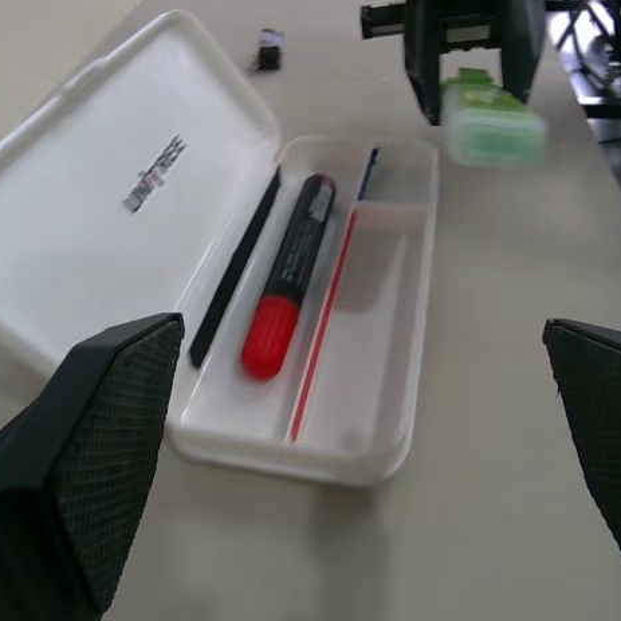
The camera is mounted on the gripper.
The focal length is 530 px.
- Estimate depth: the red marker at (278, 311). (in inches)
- 8.7 in.
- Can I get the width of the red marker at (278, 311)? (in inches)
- I'd put it at 0.7 in.
